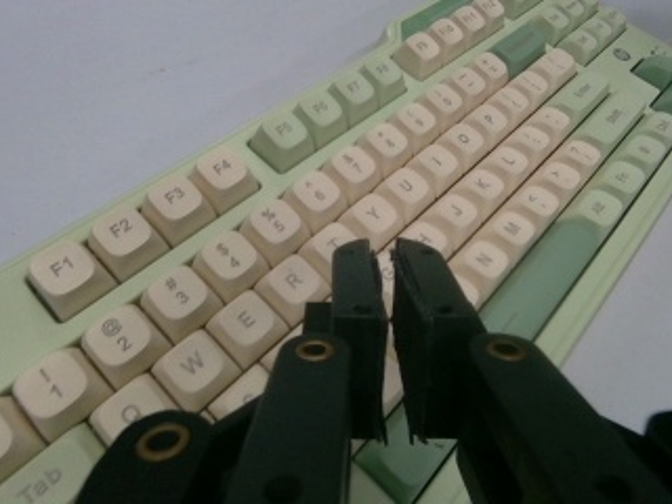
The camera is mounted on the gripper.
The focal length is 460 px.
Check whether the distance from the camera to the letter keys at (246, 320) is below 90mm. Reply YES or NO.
NO.
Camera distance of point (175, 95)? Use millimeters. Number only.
229
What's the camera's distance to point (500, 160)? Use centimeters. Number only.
18.1
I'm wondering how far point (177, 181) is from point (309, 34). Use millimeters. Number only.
165
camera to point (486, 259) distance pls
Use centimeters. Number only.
15.5
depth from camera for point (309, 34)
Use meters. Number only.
0.269
